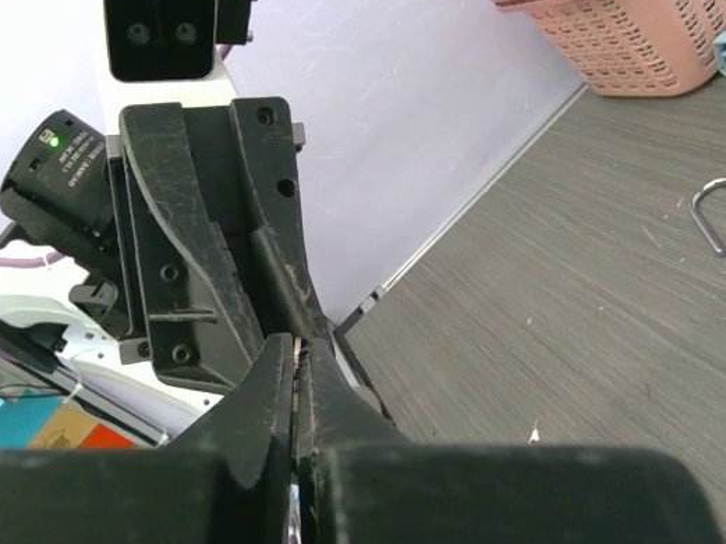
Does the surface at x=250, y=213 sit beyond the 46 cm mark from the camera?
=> no
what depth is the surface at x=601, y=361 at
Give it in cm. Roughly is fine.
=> 51 cm
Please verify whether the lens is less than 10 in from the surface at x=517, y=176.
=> no
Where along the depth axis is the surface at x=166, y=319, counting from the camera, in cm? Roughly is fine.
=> 20 cm
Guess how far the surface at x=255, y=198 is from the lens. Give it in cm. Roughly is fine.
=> 21 cm
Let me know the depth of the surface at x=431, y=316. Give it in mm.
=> 697 mm
